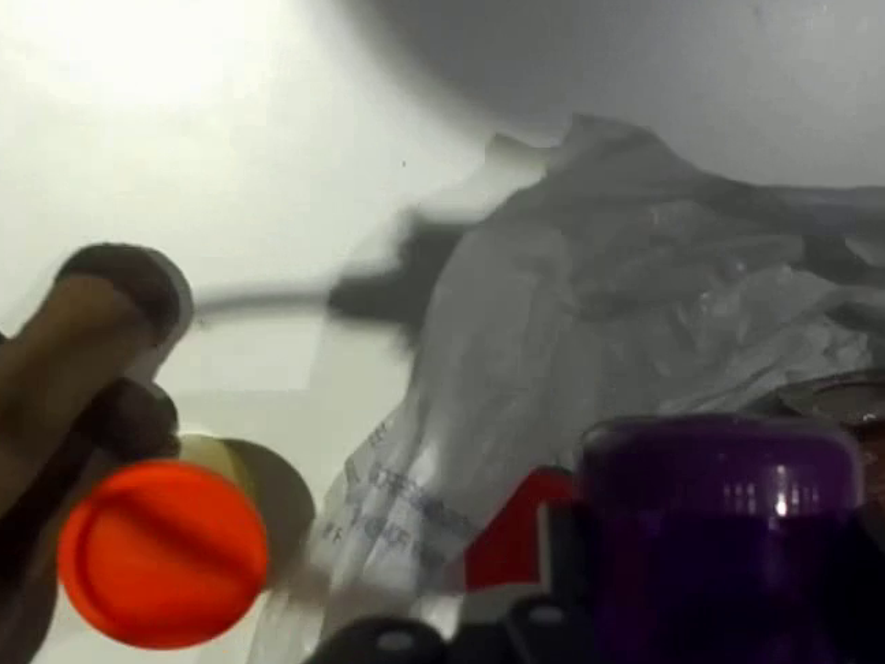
Moving the orange lid at 161,548 over to the purple container at 720,493 requires a horizontal shift in the frame to the right.
The answer for where the white plastic bag at 658,288 is vertically in the image relative to the purple container at 720,493 is up.
In image terms, the vertical direction the orange lid at 161,548 must move to reach the white plastic bag at 658,288 is up.
compared to the white plastic bag at 658,288, the orange lid at 161,548 is more to the left in this shot.
In terms of distance from the viewer, the white plastic bag at 658,288 is, compared with the purple container at 720,493, farther.
toward the orange lid at 161,548, the camera-relative depth direction for the purple container at 720,493: farther
